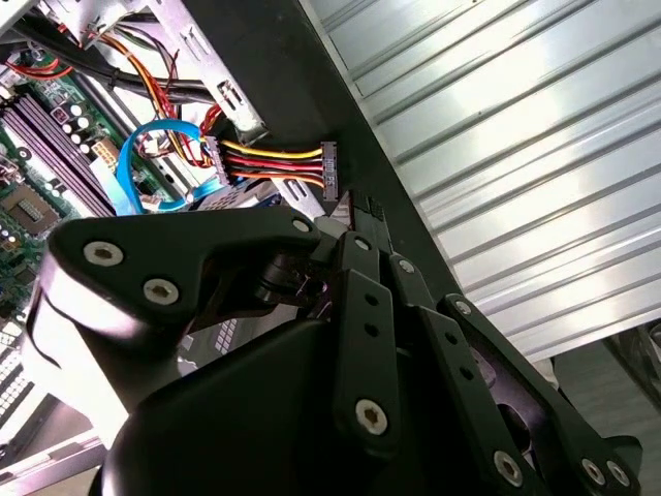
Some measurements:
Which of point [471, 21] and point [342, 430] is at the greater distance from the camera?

Point [471, 21]

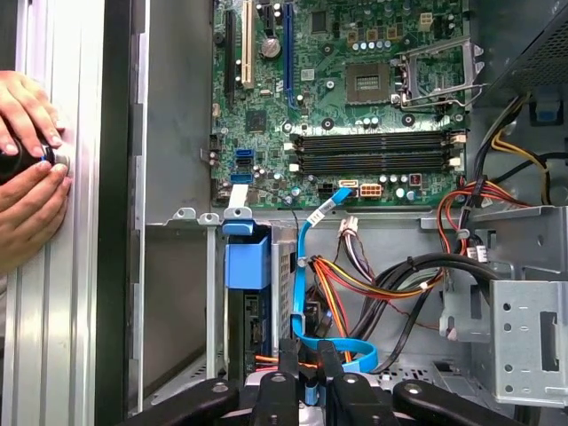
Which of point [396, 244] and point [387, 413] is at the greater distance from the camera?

Point [396, 244]

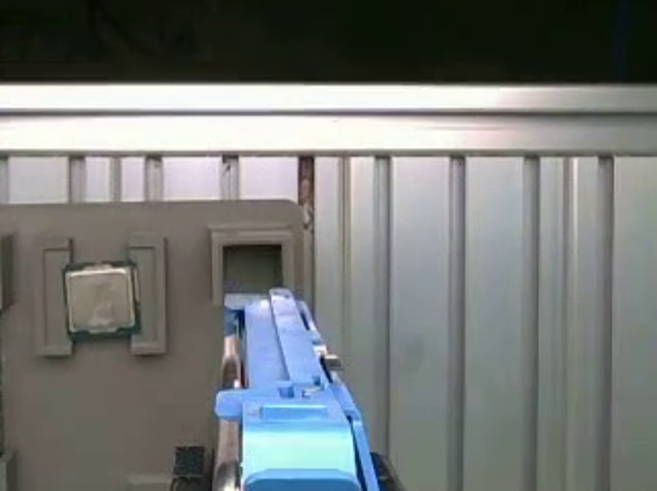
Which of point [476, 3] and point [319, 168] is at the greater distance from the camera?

Point [476, 3]

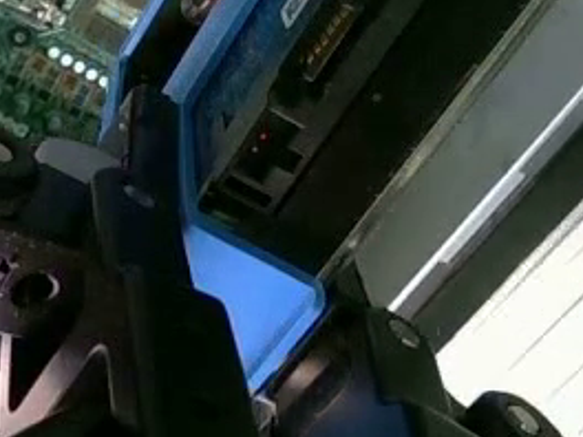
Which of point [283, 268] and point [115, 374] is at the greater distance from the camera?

Point [283, 268]

